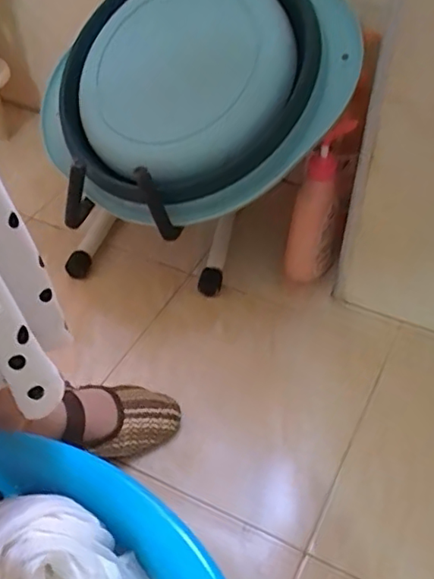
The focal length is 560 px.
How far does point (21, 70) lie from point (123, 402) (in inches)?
30.98

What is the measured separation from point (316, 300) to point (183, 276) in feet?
0.632

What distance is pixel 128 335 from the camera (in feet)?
2.514

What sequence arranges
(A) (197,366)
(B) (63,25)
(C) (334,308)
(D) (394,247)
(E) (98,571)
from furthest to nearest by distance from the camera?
(B) (63,25), (D) (394,247), (C) (334,308), (A) (197,366), (E) (98,571)

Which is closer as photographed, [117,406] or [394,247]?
[117,406]

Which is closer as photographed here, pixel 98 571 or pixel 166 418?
pixel 98 571

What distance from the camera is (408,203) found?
2.589ft

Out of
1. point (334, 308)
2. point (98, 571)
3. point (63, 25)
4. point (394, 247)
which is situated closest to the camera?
point (98, 571)

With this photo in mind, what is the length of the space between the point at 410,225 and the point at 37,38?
0.747 meters

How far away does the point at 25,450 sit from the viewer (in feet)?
1.415

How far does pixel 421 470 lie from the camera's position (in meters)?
0.595

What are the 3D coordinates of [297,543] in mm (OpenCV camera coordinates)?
(81, 253, 546)

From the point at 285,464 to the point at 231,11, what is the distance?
0.563 metres

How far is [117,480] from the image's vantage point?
1.352ft

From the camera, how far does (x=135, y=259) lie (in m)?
0.857

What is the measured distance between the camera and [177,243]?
2.817 feet

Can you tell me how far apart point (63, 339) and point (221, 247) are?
436 mm

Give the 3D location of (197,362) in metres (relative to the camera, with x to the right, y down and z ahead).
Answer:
(-0.025, 0.093, 0.714)

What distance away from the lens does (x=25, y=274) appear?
418mm

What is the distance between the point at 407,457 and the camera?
608 mm

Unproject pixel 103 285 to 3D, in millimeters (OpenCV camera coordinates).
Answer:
(-166, -5, 825)

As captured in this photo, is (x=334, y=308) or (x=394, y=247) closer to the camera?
(x=334, y=308)

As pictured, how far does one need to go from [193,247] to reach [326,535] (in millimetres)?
462
